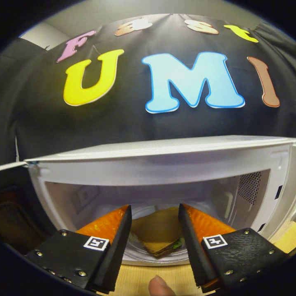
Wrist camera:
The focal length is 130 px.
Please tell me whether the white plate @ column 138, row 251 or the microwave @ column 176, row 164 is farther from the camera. white plate
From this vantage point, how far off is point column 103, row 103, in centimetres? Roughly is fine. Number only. 46
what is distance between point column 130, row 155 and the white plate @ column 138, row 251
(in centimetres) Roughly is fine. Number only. 21
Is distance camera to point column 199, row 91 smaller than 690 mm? Yes.
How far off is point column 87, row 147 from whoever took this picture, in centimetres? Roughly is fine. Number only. 49
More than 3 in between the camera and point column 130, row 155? Yes.
